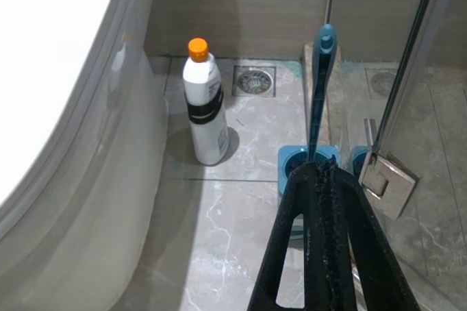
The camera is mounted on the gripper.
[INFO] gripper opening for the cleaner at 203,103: 6.0 centimetres
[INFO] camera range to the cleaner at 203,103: 70.1 centimetres
